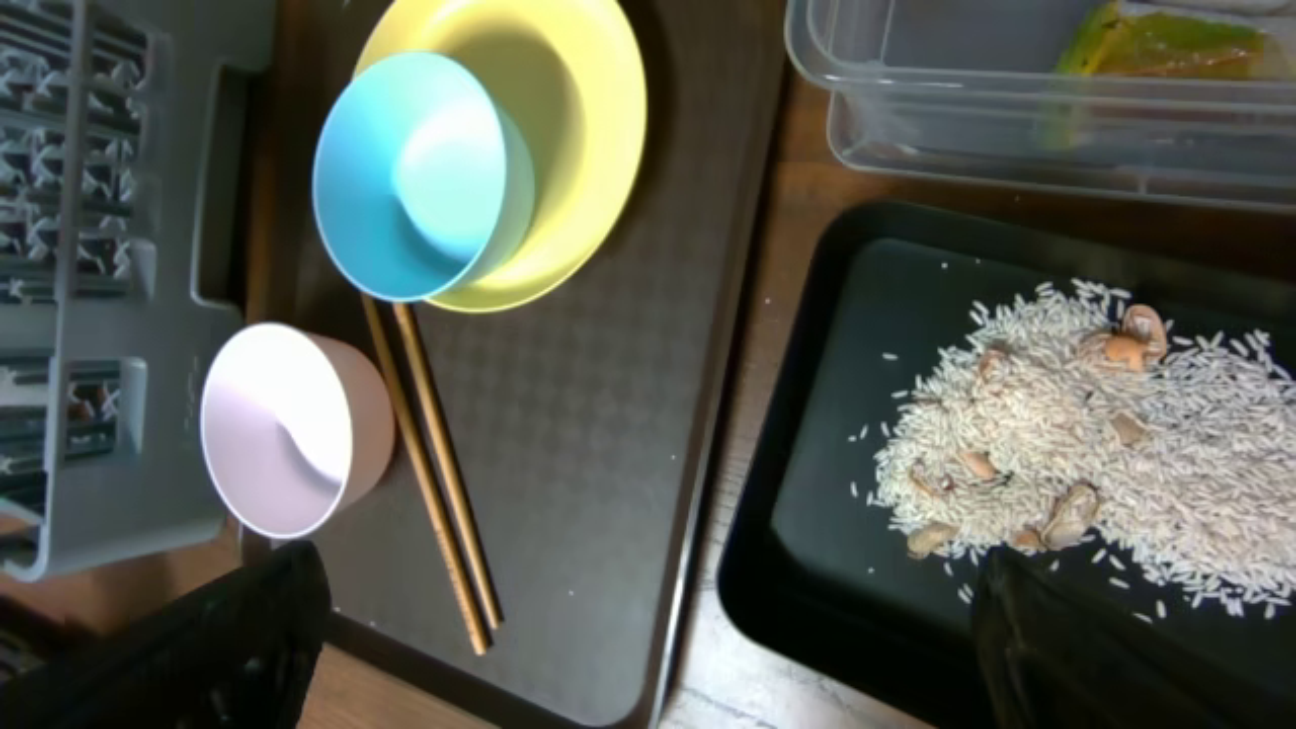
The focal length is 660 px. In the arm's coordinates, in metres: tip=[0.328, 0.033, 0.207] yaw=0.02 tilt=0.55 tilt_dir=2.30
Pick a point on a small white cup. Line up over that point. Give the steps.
Small white cup: at (298, 428)
Spot straight below the gripper: (821, 430)
Error right in the picture ≈ -0.318 m
Error up in the picture ≈ -0.016 m
Picture right, in the arm's axes = (cos(yaw), sin(yaw)) = (cos(0.02), sin(0.02)) = (1.000, 0.020)
Picture up, in the arm's axes = (-sin(yaw), cos(yaw)) = (-0.020, 1.000)
Move = error right · picture right + error up · picture up = -0.318 · (1.000, 0.020) + (-0.016) · (-0.020, 1.000) = (-0.318, -0.022) m
Goal = tip + move = (0.328, 0.033) + (-0.318, -0.022) = (0.010, 0.011) m
Length of the move = √((-0.318)² + (-0.022)²) = 0.319 m
Lined up already (within 0.02 m)? 0.319 ≥ 0.02, so no
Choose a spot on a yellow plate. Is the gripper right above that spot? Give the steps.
Yellow plate: at (547, 49)
Spot straight below the gripper: (821, 430)
Error right in the picture ≈ -0.136 m
Error up in the picture ≈ 0.189 m
Picture right, in the arm's axes = (cos(yaw), sin(yaw)) = (cos(0.02), sin(0.02)) = (1.000, 0.020)
Picture up, in the arm's axes = (-sin(yaw), cos(yaw)) = (-0.020, 1.000)
Move = error right · picture right + error up · picture up = -0.136 · (1.000, 0.020) + 0.189 · (-0.020, 1.000) = (-0.140, 0.186) m
Goal = tip + move = (0.328, 0.033) + (-0.140, 0.186) = (0.188, 0.219) m
Length of the move = √((-0.140)² + 0.186²) = 0.233 m
Lined up (within 0.02 m)? 0.233 ≥ 0.02, so no
